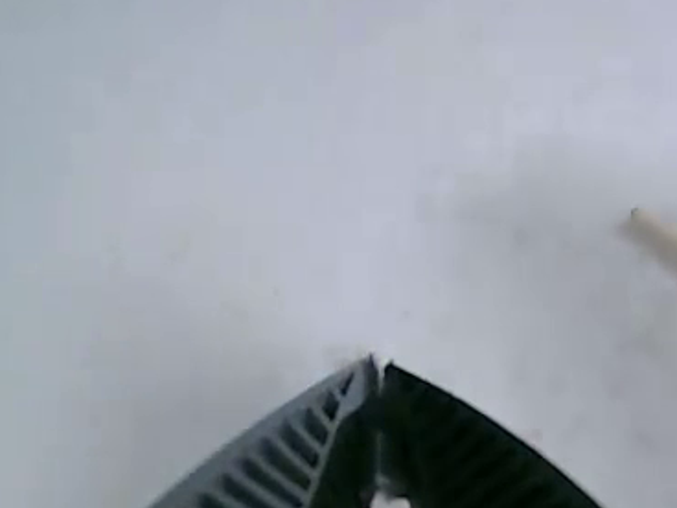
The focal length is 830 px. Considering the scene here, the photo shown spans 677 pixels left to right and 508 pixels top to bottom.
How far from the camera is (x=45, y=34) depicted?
0.285m

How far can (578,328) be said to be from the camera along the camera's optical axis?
7.72 inches

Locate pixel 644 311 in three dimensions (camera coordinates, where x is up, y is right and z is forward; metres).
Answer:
(-0.014, 0.072, 0.194)

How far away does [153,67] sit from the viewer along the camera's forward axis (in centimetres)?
26.7

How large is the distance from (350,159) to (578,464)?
101mm

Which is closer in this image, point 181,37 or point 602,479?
point 602,479

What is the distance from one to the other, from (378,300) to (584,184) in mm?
61

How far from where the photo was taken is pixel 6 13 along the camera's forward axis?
294mm

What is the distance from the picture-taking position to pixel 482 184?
22.0 centimetres

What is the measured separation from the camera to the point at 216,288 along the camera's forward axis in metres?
0.225

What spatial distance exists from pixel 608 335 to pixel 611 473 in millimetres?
32

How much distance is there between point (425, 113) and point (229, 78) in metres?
0.064

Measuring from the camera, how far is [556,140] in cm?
22.0

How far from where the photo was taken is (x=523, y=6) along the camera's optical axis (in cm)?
24.3

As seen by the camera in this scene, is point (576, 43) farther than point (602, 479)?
Yes

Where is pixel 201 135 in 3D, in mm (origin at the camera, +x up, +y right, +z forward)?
(35, -40, 250)

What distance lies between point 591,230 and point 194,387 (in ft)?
0.350

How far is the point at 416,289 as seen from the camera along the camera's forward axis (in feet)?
0.690

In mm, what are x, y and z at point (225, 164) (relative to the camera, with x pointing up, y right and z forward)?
(26, -32, 243)

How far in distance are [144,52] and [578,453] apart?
0.181 metres
